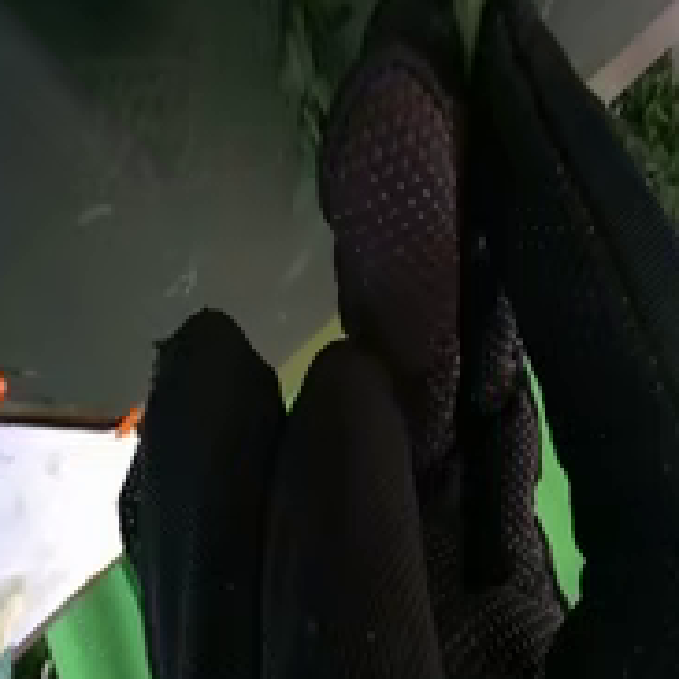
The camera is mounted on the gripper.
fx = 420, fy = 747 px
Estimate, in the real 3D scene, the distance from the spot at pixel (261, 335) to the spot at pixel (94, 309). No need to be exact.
The straight-line distance between the spot at pixel (261, 335) and the spot at pixel (94, 309) is 12 cm.
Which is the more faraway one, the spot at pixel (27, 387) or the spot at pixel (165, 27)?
Of the spot at pixel (27, 387) and the spot at pixel (165, 27), the one farther from the camera is the spot at pixel (27, 387).
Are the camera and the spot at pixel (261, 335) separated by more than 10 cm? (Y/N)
Y
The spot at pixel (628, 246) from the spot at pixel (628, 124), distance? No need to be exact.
Straight-line distance, the spot at pixel (628, 246) to the spot at pixel (628, 124): 307 cm.
